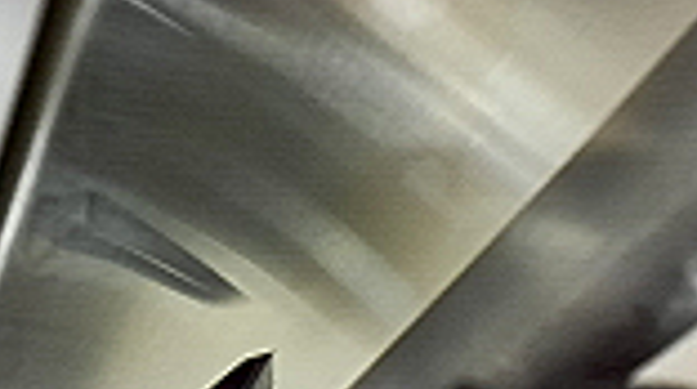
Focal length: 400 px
The additional distance from the camera to the spot at pixel <78, 248>, beyond the spot at pixel <216, 11>, is 5.1 cm.
The additional distance from the camera to the spot at pixel <185, 190>, beyond the spot at pixel <163, 55>, is 4.6 cm.
Taking depth into account, the spot at pixel <216, 11> and the spot at pixel <167, 234> are 11.8 cm apart.
The spot at pixel <167, 234> appears at a camera distance of 21.1 cm.
The camera sees the spot at pixel <136, 212> at a depth of 19.7 cm.
In the real scene, the spot at pixel <163, 55> and the spot at pixel <185, 190> are separated by 6.9 cm, point to point.
